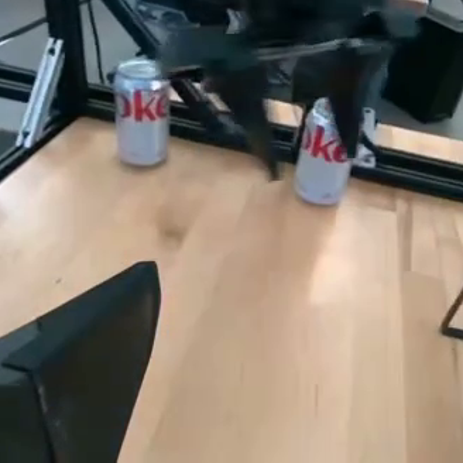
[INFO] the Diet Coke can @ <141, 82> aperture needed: 2.4 inches
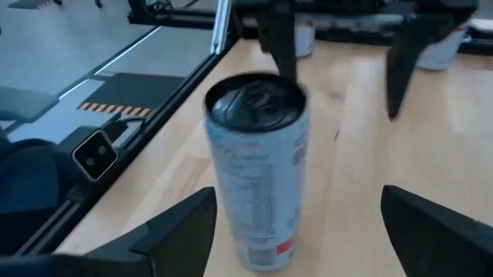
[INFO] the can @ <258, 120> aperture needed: 2.0 inches
